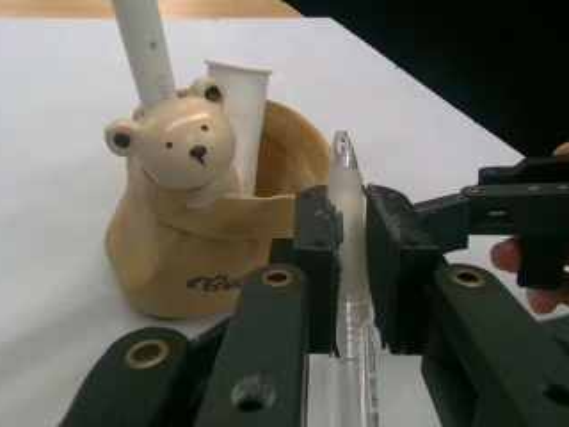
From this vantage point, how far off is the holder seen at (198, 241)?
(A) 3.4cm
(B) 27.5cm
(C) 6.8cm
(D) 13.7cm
(D) 13.7cm

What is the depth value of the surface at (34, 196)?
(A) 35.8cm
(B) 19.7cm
(B) 19.7cm

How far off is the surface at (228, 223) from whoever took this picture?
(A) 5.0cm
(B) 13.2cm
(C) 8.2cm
(B) 13.2cm

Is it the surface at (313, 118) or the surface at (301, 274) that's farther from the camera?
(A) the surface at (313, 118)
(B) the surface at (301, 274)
(A) the surface at (313, 118)

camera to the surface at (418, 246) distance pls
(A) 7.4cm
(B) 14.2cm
(A) 7.4cm

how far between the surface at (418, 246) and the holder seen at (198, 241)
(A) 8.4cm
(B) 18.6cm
(A) 8.4cm

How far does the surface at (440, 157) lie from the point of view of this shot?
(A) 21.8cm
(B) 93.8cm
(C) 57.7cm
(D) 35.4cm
(D) 35.4cm

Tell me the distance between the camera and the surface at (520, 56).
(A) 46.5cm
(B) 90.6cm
(B) 90.6cm

